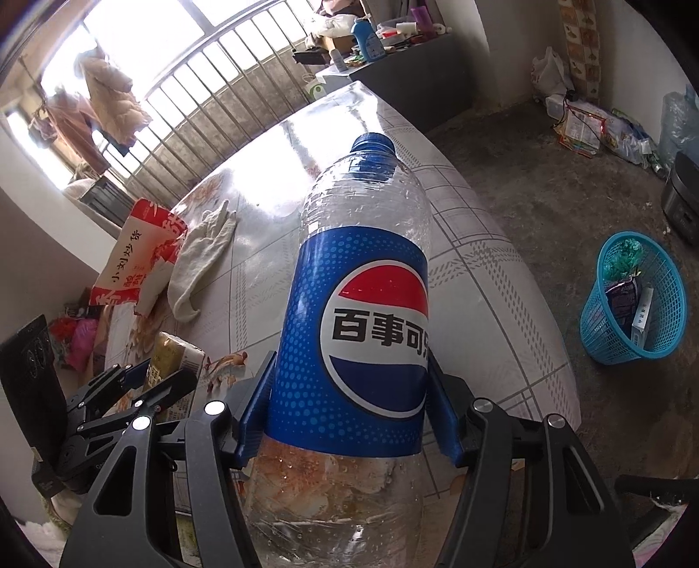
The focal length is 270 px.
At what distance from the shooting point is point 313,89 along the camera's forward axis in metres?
1.753

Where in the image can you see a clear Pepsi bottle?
(358, 315)

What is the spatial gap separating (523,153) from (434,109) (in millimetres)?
438

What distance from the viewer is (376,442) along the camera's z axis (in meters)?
0.077

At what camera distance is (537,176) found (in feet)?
2.248

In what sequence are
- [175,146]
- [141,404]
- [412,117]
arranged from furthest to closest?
1. [175,146]
2. [412,117]
3. [141,404]

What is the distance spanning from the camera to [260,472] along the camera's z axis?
5.77 inches

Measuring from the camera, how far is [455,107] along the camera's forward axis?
966mm

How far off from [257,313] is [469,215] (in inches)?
7.47

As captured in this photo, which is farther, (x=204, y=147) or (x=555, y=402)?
(x=204, y=147)

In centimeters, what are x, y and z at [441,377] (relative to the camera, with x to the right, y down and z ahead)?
(3.6, 3.3, 9.4)

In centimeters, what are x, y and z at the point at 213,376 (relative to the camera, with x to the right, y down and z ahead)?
(-11.8, 7.8, 20.8)

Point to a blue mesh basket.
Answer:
[612,350]

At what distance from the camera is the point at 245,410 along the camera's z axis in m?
0.078

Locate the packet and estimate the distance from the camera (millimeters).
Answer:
(175, 358), 160 millimeters

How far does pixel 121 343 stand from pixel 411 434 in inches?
20.46

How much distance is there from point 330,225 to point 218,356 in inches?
6.90

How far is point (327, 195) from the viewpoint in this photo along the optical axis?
0.120 meters

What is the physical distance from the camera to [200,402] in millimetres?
201

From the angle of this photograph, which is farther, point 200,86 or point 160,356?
point 200,86
